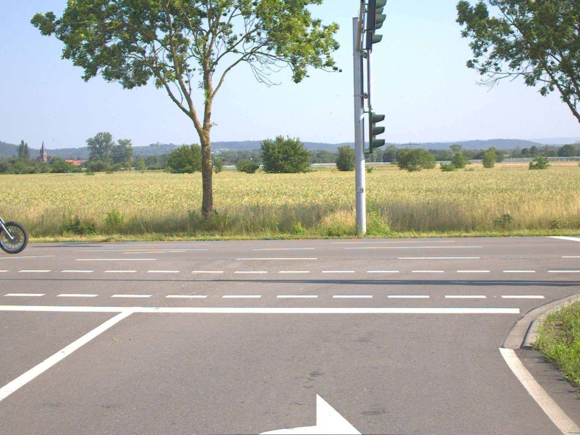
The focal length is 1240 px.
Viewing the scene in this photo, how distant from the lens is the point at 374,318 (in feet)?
43.5

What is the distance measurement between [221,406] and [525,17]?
36.1 m

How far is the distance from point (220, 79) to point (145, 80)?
5.21m

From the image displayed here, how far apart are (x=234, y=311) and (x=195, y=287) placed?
311cm

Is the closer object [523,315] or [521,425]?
[521,425]

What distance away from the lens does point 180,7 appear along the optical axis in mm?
42433

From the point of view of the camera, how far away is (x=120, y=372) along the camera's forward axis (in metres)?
9.77

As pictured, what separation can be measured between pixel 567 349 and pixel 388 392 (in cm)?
212

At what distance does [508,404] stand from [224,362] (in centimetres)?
273

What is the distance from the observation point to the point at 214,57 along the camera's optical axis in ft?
143

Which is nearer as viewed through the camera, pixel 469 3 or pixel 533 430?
pixel 533 430

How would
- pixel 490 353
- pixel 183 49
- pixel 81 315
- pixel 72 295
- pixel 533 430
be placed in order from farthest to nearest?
pixel 183 49
pixel 72 295
pixel 81 315
pixel 490 353
pixel 533 430

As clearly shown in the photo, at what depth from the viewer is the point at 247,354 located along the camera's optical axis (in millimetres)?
10750

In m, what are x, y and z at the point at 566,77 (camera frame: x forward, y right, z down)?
(44.74, 9.98, -5.01)

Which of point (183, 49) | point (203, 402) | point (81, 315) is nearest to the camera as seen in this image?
point (203, 402)

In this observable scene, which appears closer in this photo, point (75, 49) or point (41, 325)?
point (41, 325)

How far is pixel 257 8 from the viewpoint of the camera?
4580 cm

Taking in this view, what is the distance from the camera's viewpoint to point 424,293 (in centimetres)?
1601

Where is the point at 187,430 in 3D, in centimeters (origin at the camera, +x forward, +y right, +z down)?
(753, -62, 128)

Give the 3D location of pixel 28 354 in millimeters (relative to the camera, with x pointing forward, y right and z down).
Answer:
(10688, -2248, 1167)

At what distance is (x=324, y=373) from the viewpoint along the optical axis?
9700mm

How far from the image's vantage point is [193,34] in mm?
47335

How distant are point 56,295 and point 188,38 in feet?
93.4
